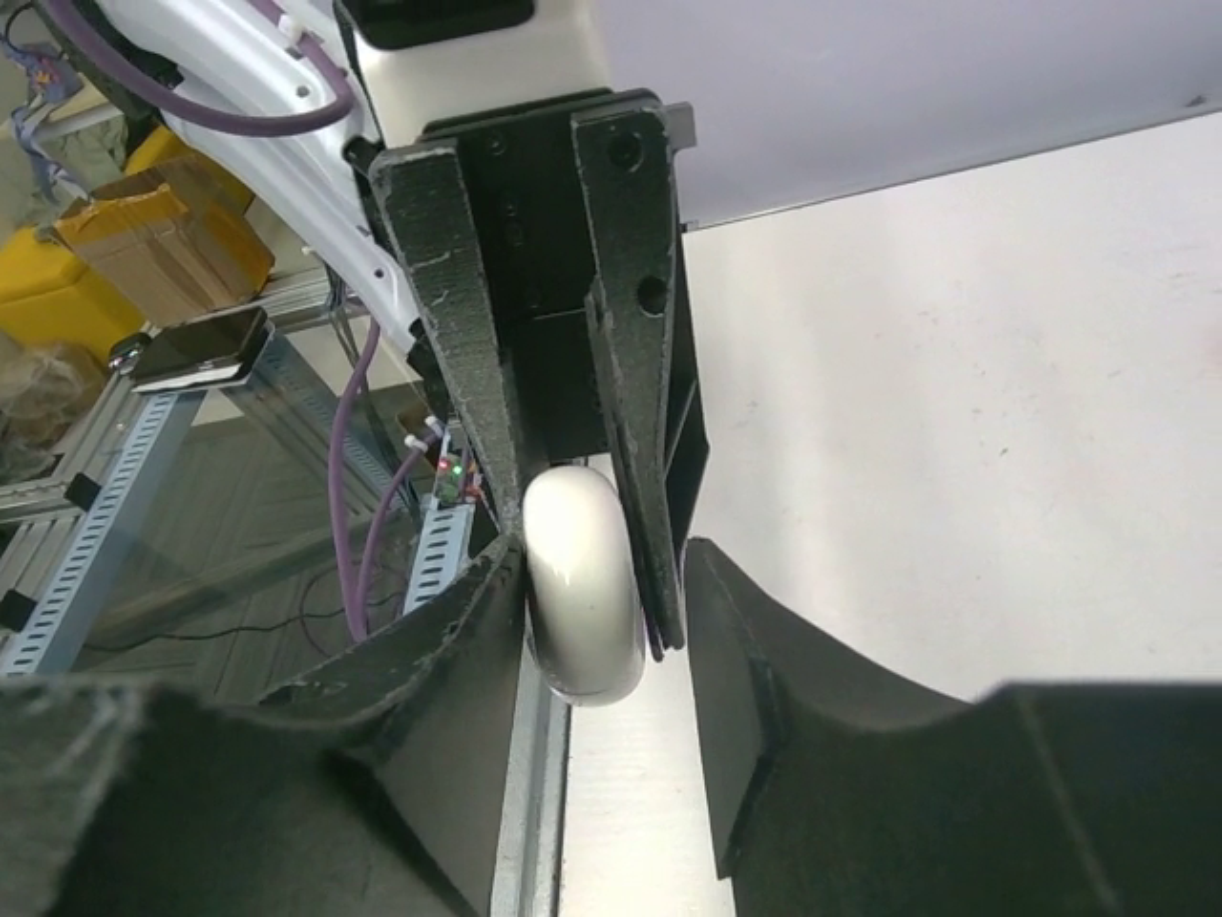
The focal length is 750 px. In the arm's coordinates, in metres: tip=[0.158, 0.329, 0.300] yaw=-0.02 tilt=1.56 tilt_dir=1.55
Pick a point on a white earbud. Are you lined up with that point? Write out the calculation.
White earbud: pixel (587, 621)
Going straight down, the gripper lands at: (606, 552)
Error right in the image ≈ -0.005 m
Error up in the image ≈ -0.013 m
Image right, in the arm's axes = (cos(yaw), sin(yaw)) = (cos(-0.02), sin(-0.02)) = (1.000, -0.020)
Image up, in the arm's axes = (-sin(yaw), cos(yaw)) = (0.020, 1.000)
Move = error right × image right + error up × image up = -0.005 × (1.000, -0.020) + (-0.013) × (0.020, 1.000) = (-0.005, -0.013) m
New position = tip + move = (0.158, 0.329) + (-0.005, -0.013) = (0.153, 0.316) m
Length of the move = √((-0.005)² + (-0.013)²) = 0.014 m
Lined up (within 0.02 m)? 0.014 < 0.02, so yes
